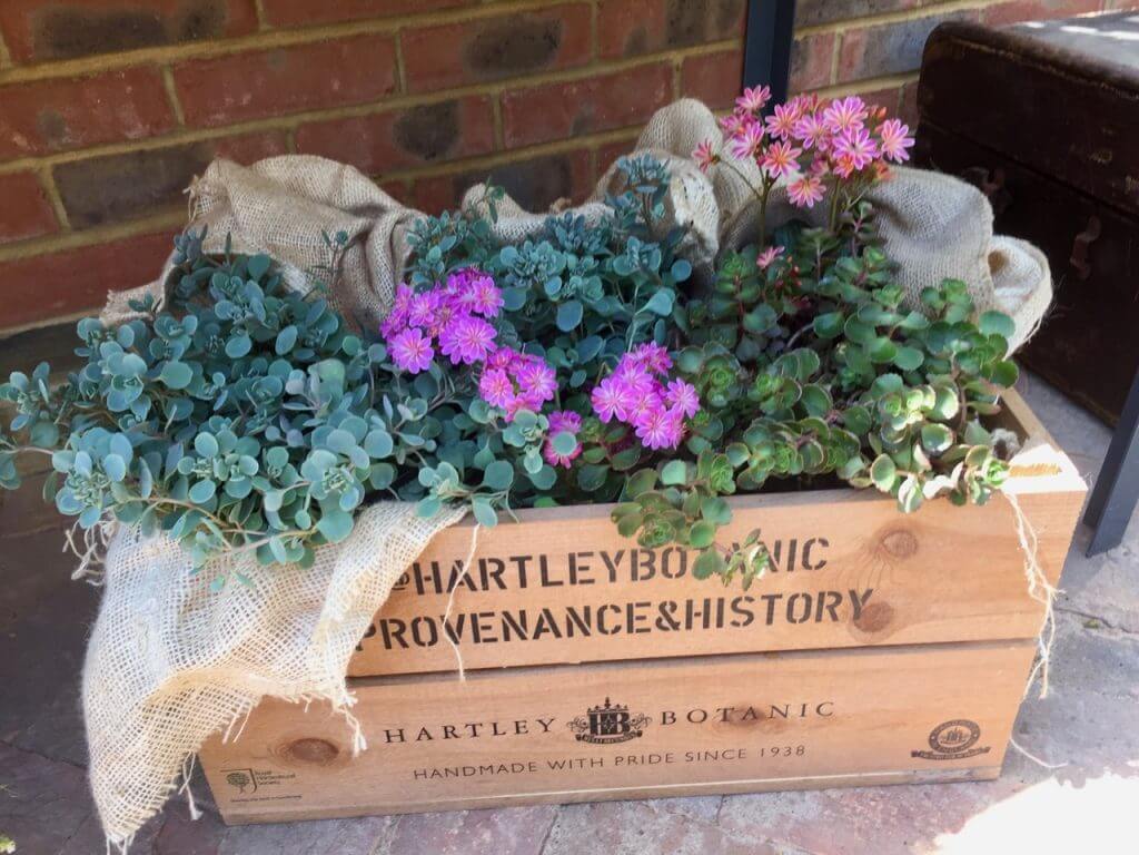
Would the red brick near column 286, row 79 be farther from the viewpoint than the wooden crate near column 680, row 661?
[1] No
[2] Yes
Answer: 2
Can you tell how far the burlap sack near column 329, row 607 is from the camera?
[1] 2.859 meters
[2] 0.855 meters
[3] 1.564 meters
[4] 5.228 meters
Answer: 2
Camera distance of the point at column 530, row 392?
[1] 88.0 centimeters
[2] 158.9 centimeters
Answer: 1
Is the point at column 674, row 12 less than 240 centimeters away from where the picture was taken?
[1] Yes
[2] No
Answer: 1
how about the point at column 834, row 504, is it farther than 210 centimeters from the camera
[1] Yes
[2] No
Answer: 2
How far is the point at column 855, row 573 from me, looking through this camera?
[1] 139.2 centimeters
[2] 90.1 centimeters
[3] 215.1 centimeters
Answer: 2
